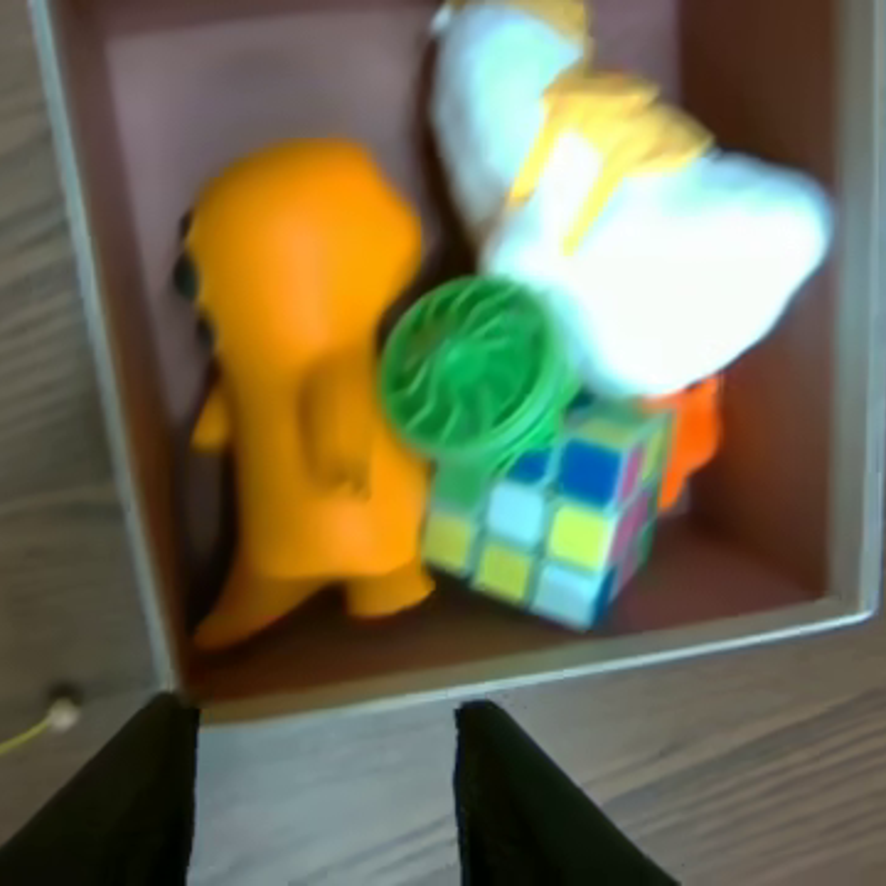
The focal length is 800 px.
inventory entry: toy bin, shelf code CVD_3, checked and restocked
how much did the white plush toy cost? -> can't tell from a photo
What distance lies between the box at pixel column 111, row 370 and the tips of the gripper? Give it in cm. Number only. -> 11.2
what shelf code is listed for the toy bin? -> the toy bin's shelf code is CVD_3.
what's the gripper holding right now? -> nothing, it's empty
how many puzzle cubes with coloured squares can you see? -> there's one puzzle cube.
